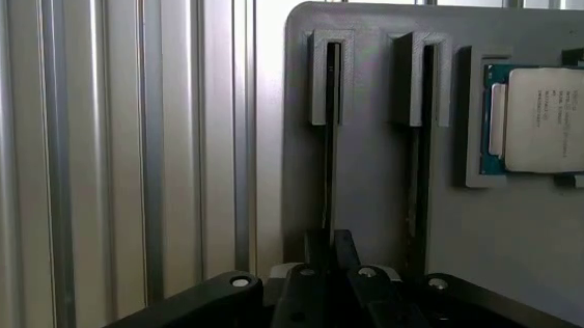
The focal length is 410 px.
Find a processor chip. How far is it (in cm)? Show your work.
Pixel: (543, 128)
Endpoints: (543, 173), (546, 68)
Apparent size = sqrt((546 - 543)**2 + (173 - 68)**2) = 105 px
Real size ~ 4.2 cm
Distance from the camera = focal length * real size / apparent size = 410 * 4.2 / 105 = 16.4 cm
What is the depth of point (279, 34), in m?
0.173
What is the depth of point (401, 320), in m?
0.083
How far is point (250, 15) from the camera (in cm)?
17.5
